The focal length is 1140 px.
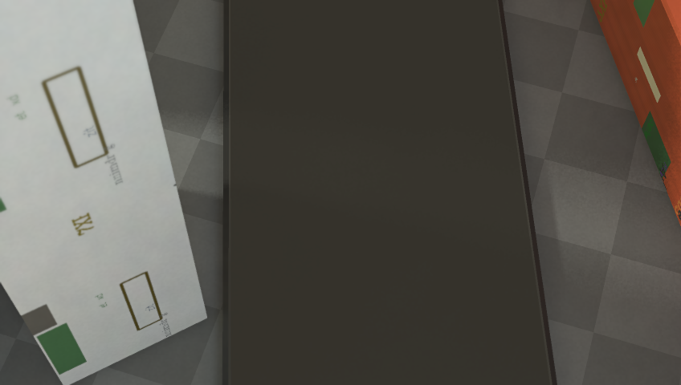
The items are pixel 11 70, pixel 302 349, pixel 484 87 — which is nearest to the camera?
pixel 11 70

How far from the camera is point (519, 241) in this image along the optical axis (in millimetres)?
276

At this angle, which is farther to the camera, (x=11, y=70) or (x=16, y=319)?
(x=16, y=319)

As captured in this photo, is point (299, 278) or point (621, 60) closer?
point (299, 278)

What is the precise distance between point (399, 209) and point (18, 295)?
0.098 metres

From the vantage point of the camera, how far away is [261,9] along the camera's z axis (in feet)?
1.012

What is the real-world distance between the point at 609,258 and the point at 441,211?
4.4 centimetres

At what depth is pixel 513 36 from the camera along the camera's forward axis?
1.035 feet

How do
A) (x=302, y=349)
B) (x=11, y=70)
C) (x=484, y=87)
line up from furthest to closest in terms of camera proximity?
(x=484, y=87) > (x=302, y=349) > (x=11, y=70)

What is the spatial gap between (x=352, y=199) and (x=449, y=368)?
4.9cm

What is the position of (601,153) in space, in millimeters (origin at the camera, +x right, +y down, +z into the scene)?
(68, -10, 298)

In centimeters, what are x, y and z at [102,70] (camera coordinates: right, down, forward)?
(-3.7, -1.9, 17.6)

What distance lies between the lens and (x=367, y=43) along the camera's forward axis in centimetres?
30.3

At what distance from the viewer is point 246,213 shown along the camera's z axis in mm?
279

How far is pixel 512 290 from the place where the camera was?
10.62 inches

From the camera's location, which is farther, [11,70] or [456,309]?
[456,309]

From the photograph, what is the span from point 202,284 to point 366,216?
1.71 inches

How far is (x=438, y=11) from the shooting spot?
1.013 feet

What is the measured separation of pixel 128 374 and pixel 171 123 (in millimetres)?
70

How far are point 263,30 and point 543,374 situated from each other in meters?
0.117

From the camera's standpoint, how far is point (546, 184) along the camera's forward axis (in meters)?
0.293

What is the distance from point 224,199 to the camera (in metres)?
0.282

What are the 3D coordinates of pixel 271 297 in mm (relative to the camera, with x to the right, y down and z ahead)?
(-16, 25, 268)
